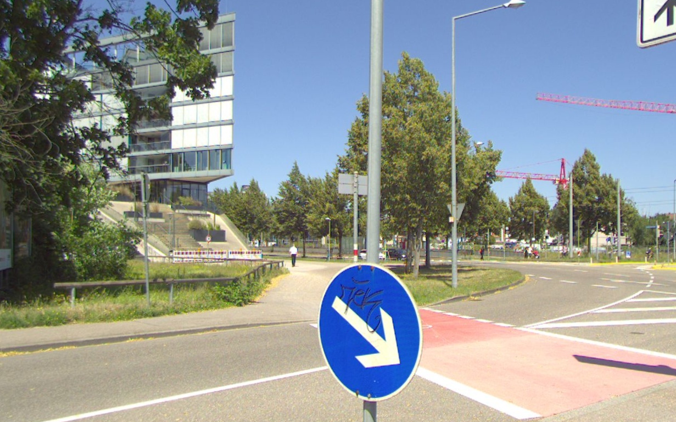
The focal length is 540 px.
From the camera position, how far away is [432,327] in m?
9.95

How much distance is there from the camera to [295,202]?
73865 mm

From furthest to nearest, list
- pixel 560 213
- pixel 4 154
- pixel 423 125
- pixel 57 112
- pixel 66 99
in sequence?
pixel 560 213
pixel 423 125
pixel 66 99
pixel 57 112
pixel 4 154

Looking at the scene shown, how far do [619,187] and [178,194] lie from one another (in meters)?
60.2

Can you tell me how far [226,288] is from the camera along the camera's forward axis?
14.3 metres

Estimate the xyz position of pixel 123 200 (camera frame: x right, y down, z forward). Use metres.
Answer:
(-24.64, -1.12, 61.47)

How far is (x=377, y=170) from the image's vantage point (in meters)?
26.7

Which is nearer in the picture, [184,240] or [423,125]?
[423,125]

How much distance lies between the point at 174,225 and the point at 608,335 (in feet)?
171

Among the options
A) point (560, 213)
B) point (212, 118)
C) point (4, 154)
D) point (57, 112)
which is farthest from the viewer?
point (560, 213)

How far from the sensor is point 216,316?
35.1 feet

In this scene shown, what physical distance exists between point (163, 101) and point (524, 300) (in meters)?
11.5

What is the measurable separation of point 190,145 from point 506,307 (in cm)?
6014

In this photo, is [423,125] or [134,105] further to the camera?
[423,125]

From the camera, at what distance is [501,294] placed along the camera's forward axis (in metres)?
16.7

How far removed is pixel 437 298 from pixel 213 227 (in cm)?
4409

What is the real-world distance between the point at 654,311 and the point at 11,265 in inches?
750

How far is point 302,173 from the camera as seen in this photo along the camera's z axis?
249ft

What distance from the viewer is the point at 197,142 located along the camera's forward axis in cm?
6813

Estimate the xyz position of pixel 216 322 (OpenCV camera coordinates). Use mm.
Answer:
(-2301, 2025, 10082)

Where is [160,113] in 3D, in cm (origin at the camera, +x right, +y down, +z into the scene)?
(-534, -282, 1621)

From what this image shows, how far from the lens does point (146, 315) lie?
1083cm
